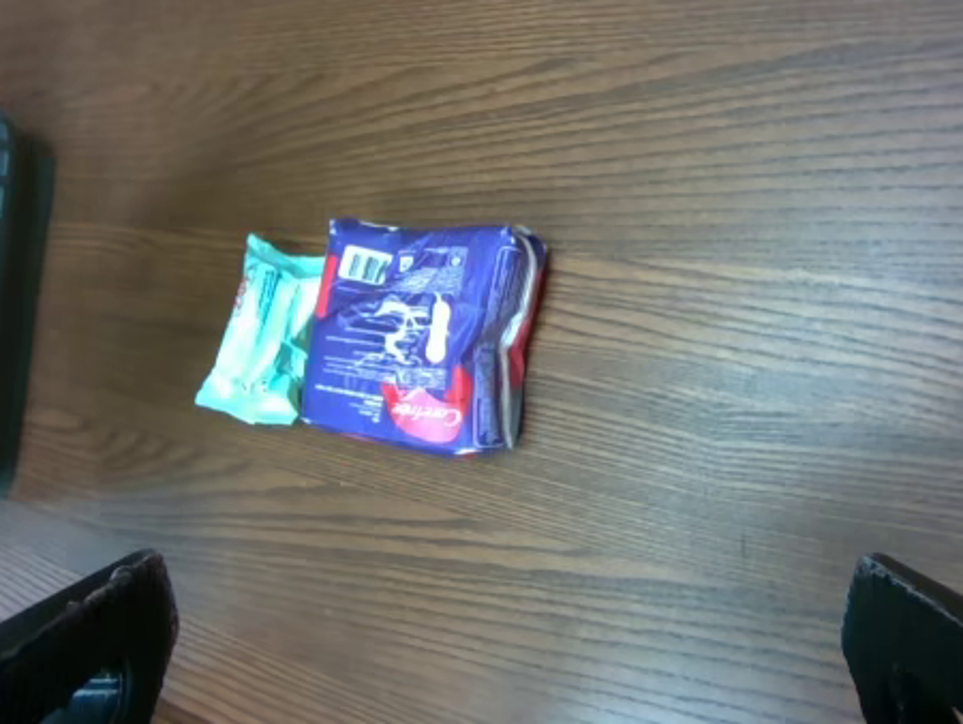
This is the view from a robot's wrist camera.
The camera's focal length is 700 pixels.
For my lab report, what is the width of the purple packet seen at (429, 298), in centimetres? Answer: I'd estimate 12.1 cm.
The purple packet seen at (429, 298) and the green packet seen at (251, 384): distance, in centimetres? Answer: roughly 15.7 cm
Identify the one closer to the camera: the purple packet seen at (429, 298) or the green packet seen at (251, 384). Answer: Looks like the purple packet.
